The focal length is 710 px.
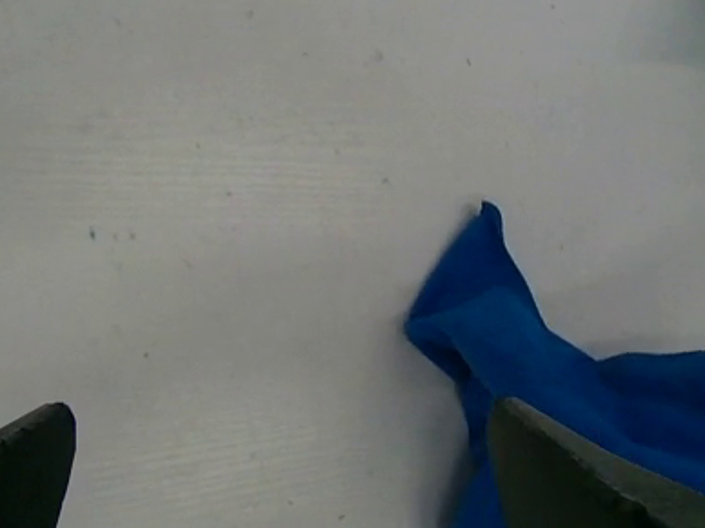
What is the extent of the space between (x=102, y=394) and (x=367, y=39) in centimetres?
23.1

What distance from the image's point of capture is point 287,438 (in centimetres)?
37.6

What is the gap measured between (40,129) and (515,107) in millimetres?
268

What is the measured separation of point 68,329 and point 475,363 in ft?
0.70

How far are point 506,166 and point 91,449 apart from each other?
0.28 meters

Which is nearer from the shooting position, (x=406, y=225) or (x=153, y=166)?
(x=153, y=166)

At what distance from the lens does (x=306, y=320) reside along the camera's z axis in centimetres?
37.8

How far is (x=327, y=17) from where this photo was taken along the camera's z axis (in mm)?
377

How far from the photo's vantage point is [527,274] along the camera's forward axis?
443 millimetres

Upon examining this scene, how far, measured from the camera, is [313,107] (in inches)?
14.76

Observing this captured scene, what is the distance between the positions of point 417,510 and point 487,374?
0.313ft

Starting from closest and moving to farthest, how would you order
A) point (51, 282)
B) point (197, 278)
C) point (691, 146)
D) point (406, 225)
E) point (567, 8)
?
point (51, 282) < point (197, 278) < point (406, 225) < point (567, 8) < point (691, 146)

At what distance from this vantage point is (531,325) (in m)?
0.41

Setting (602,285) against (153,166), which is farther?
(602,285)

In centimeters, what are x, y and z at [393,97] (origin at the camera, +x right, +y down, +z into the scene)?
(2.2, -9.2, 39.6)

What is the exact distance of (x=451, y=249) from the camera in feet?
1.37

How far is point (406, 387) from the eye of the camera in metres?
0.41

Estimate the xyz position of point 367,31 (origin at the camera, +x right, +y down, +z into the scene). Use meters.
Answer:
(0.008, -0.126, 0.388)

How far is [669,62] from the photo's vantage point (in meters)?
0.49

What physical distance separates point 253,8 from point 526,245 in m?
0.21

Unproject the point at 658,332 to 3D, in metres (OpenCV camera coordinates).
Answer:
(0.211, 0.048, 0.496)

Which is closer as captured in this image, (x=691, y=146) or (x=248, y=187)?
(x=248, y=187)

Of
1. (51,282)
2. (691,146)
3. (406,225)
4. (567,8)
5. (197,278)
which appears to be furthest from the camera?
(691,146)
